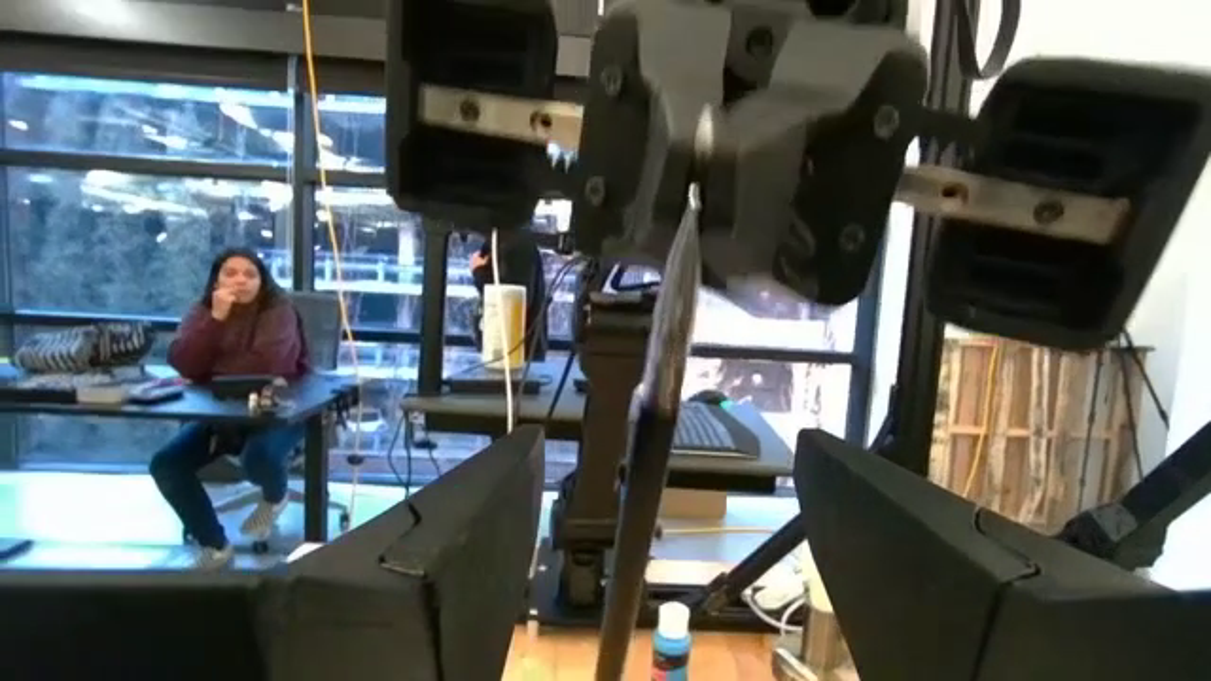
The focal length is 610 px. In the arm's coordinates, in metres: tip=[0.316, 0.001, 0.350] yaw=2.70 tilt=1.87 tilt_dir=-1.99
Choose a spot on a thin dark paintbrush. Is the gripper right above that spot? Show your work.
Thin dark paintbrush: at (644, 436)
Going straight down, the gripper lands at: (667, 453)
Offset right in the image ≈ -0.005 m
Offset up in the image ≈ -0.012 m, after correcting for the viewing angle (in raw pixels, the point is above the landing spot)
Image right, in the arm's axes = (cos(yaw), sin(yaw)) = (cos(2.70), sin(2.70)) = (-0.904, 0.427)
Image up, in the arm's axes = (-sin(yaw), cos(yaw)) = (-0.427, -0.904)
Move = offset right * image right + offset up * image up = -0.005 * (-0.904, 0.427) + (-0.012) * (-0.427, -0.904) = (0.010, 0.009) m
Target = tip + move = (0.316, 0.001) + (0.010, 0.009) = (0.326, 0.010) m
Distance to move = sqrt(0.010^2 + 0.009^2) = 0.013 m
Lined up (within 0.02 m)? 0.013 < 0.02, so yes
